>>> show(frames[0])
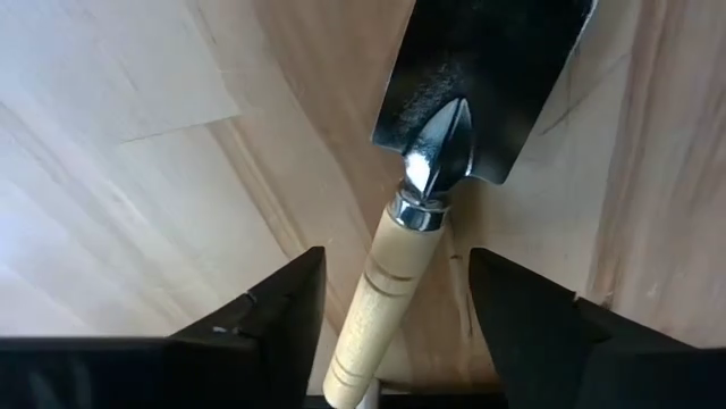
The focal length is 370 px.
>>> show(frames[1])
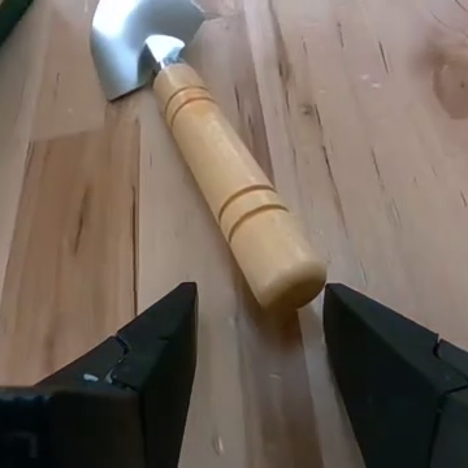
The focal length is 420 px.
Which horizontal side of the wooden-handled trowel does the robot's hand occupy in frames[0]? left
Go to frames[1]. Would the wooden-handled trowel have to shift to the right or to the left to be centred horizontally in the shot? right
